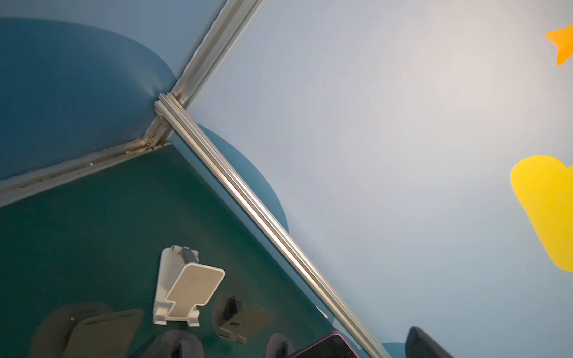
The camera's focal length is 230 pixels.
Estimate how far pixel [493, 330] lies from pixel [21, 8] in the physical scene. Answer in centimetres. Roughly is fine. 89
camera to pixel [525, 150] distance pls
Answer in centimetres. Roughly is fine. 39
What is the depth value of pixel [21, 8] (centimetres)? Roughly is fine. 22
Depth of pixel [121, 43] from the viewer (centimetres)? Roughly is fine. 32
